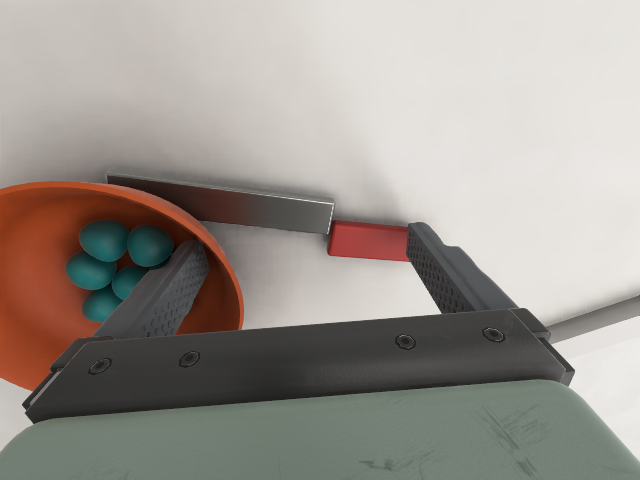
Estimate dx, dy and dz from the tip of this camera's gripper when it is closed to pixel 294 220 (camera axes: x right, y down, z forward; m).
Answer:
(-0.007, -0.015, 0.005)

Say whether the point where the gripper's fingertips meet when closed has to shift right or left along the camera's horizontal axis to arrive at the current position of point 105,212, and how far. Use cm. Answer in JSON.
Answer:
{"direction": "left", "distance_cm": 10.3}

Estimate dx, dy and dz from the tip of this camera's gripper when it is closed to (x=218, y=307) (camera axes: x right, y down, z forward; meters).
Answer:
(-0.055, 0.037, 0.017)

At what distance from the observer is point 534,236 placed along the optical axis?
19.4 centimetres

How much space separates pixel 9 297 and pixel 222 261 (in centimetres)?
11.7

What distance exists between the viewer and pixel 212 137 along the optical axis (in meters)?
0.152

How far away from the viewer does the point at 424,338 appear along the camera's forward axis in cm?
7.0

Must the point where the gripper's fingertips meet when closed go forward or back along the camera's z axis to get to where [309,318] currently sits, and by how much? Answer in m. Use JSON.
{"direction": "forward", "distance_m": 0.051}

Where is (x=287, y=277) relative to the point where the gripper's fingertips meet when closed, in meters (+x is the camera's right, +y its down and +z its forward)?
(-0.014, 0.021, 0.033)

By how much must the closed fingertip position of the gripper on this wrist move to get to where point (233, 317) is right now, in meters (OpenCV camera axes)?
(-0.039, 0.038, -0.003)

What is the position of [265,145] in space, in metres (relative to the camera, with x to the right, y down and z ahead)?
(-0.029, -0.050, 0.155)

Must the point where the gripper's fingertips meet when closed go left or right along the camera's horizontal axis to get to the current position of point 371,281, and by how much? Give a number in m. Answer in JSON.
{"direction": "right", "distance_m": 0.043}

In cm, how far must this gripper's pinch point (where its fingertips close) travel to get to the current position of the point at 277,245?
2.8

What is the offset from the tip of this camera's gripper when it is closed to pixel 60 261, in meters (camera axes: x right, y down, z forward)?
(-0.134, 0.008, -0.003)

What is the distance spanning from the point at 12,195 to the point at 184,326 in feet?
0.360

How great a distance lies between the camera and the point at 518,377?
6.0cm

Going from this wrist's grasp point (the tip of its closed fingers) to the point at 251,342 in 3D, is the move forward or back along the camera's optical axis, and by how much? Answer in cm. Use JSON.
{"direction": "back", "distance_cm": 9.2}

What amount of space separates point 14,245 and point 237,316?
0.372ft

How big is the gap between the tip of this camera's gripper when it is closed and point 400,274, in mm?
76

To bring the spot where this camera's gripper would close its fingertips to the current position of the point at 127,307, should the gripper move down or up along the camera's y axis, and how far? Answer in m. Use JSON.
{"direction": "down", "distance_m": 0.021}
